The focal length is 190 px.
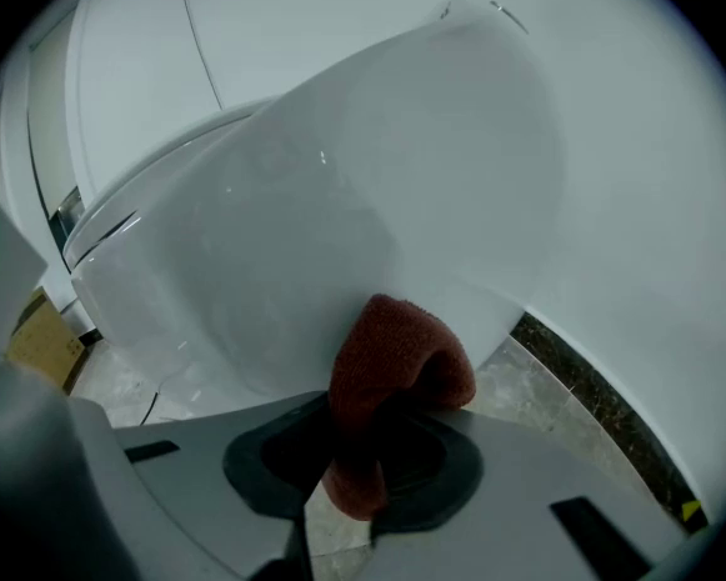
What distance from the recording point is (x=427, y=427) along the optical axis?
5.9 cm

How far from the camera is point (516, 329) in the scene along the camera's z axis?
1.403 ft

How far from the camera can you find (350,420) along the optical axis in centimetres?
7.9

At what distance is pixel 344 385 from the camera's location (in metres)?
0.08

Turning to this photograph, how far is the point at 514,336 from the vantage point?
1.430 feet

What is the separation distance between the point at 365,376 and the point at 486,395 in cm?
41.8

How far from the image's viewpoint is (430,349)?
0.246 ft

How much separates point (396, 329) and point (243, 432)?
69mm

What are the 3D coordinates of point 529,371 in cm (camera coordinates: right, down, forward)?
(41.0, 19.5, 35.4)

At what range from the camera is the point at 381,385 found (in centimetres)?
7.6

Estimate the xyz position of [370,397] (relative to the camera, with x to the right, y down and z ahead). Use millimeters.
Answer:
(4, 49, 78)

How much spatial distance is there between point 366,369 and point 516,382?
479 millimetres

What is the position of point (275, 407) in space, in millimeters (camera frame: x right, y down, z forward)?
(-40, 53, 72)

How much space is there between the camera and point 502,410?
301 mm

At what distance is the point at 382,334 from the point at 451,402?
0.05 metres

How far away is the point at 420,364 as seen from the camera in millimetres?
75
